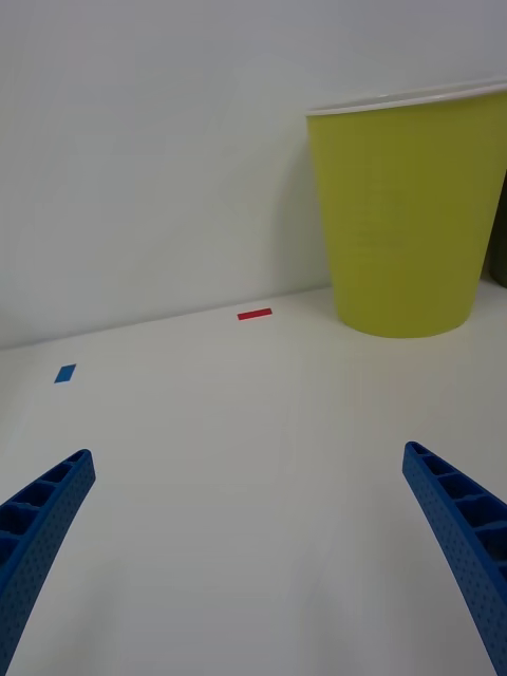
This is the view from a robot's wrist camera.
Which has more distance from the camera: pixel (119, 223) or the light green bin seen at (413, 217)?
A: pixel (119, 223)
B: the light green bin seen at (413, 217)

A: pixel (119, 223)

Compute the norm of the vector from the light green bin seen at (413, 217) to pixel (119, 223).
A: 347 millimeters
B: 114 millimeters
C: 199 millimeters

A: 347 millimeters

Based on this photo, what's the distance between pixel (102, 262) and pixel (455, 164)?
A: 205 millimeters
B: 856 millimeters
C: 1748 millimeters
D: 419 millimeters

D: 419 millimeters

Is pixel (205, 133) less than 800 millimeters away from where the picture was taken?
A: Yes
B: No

A: Yes

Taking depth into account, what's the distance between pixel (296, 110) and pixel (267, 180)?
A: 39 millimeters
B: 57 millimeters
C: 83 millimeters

C: 83 millimeters

